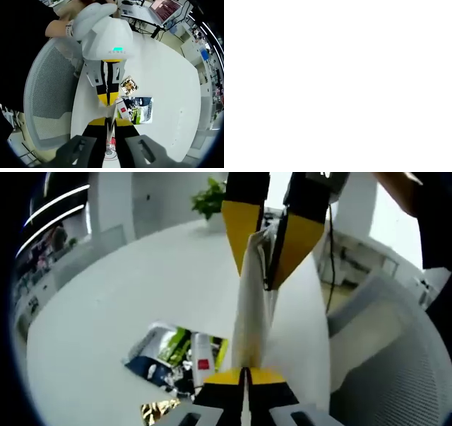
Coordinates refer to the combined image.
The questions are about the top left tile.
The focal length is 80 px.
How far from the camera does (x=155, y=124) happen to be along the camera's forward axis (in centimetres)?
26.5

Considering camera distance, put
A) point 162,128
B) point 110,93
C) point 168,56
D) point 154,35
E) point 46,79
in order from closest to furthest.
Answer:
point 110,93 → point 46,79 → point 162,128 → point 168,56 → point 154,35

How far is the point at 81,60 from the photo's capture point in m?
0.323

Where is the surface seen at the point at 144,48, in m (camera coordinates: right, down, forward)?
(0.178, -0.196, 0.359)

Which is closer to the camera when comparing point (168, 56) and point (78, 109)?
point (78, 109)

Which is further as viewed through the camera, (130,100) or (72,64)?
(72,64)

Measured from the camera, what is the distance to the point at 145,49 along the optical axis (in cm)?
35.8

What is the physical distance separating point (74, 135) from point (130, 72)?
351mm

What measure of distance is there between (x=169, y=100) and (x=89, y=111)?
378mm

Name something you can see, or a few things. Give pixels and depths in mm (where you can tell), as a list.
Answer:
- tube (111, 118)
- small gold packet (128, 85): 296 mm

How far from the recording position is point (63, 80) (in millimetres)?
312

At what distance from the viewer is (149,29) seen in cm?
141.6

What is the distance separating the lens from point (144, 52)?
352 millimetres

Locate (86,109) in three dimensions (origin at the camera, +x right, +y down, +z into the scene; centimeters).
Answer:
(-9.3, 9.6, 25.7)

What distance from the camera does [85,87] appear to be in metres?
0.277

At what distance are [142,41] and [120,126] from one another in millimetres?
463

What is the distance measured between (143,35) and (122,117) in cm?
49.4

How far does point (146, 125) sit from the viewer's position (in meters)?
0.261
